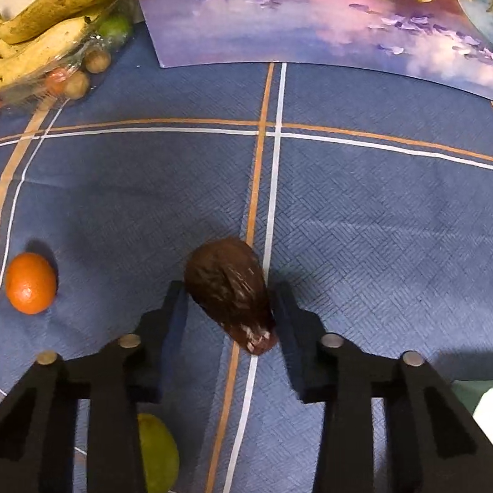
Which direction, right or left in the image, do you nudge the dark brown avocado-like fruit located at [224, 277] to move it farther from the green fruit located at [115, 28]? -> right
If the image were displayed upside down on a monitor, which of the green fruit located at [115, 28] or the dark brown avocado-like fruit located at [224, 277] would a viewer see further up the screen? -> the dark brown avocado-like fruit
Would the green fruit located at [115, 28] have a bigger row number than the dark brown avocado-like fruit located at [224, 277] in an image array where row 0 is the top? -> no
To stop the dark brown avocado-like fruit located at [224, 277] from being pushed sideways into the green fruit located at [115, 28], which side of the dark brown avocado-like fruit located at [224, 277] should a stopper go on, left or right, as the camera sees it? -> left
Moving straight from the camera at a steady speed, which of the dark brown avocado-like fruit located at [224, 277] or the green fruit located at [115, 28] would be reached sooner? -> the dark brown avocado-like fruit
